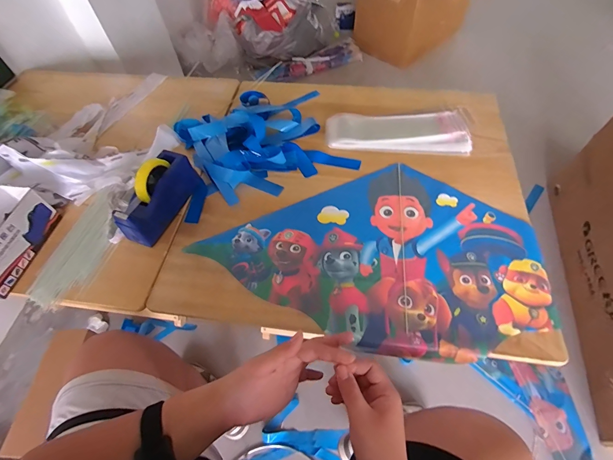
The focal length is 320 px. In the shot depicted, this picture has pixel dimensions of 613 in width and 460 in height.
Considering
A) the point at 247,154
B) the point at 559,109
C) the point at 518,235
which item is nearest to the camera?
the point at 518,235

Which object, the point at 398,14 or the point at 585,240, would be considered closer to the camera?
the point at 585,240

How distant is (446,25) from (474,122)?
124.9 cm

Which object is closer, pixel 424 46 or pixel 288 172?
pixel 288 172

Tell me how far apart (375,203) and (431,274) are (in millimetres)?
201

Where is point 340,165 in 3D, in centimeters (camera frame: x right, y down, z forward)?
(8.5, -16.2, 81.4)

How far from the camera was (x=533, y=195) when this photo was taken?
53.71 inches

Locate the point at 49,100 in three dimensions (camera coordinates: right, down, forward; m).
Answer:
(-0.781, -0.393, 0.985)

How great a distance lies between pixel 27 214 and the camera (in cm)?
67.0

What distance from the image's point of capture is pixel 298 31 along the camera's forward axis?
5.788 feet

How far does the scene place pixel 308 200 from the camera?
0.762 metres

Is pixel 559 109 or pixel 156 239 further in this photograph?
pixel 559 109

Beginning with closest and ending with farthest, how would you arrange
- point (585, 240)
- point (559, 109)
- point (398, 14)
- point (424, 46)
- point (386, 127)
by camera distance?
point (386, 127) → point (585, 240) → point (398, 14) → point (424, 46) → point (559, 109)

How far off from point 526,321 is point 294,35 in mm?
1762

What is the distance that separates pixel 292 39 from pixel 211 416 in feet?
6.191

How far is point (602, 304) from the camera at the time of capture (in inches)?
38.18

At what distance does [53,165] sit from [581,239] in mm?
1581

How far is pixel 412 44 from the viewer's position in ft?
5.952

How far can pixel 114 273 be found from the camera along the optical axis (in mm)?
676

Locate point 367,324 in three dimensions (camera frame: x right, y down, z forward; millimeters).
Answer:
(112, 174, 595)

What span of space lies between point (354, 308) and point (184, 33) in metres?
1.899

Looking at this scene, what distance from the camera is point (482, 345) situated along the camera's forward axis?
1.876 ft

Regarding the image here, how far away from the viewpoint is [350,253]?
2.232 feet
